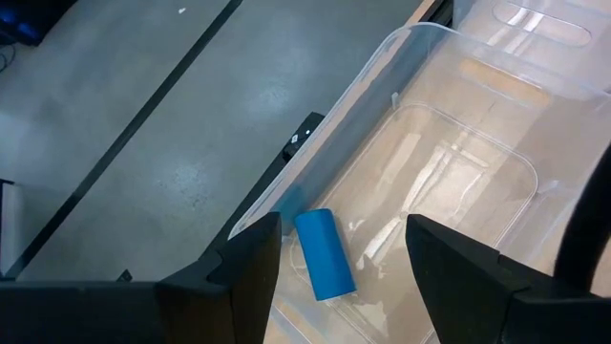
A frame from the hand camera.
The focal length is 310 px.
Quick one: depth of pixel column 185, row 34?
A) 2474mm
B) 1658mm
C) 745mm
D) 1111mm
B
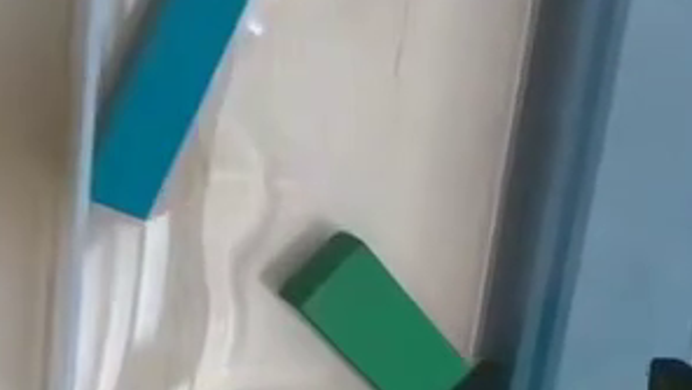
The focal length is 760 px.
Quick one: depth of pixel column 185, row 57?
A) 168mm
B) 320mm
A
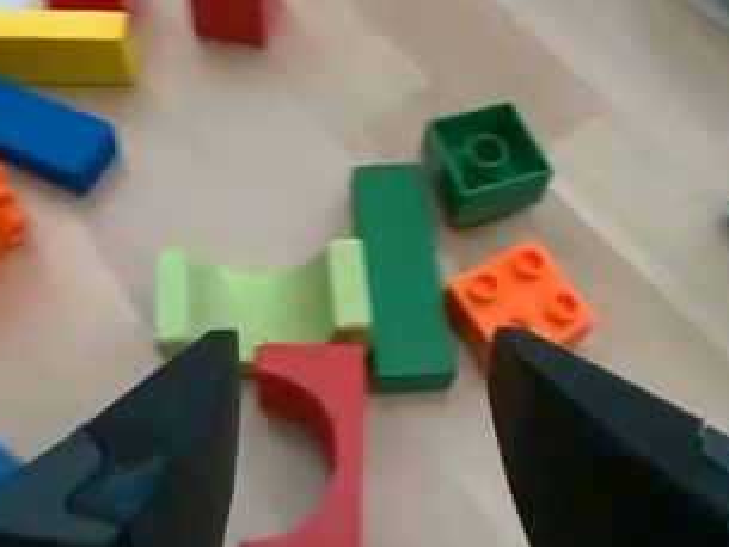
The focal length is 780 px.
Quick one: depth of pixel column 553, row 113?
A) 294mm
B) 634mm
A
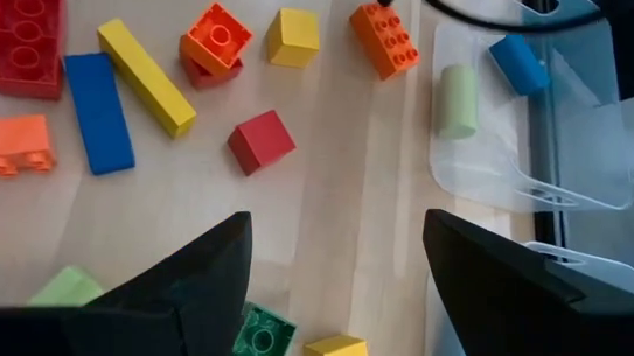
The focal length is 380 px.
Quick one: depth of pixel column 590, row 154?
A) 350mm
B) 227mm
A
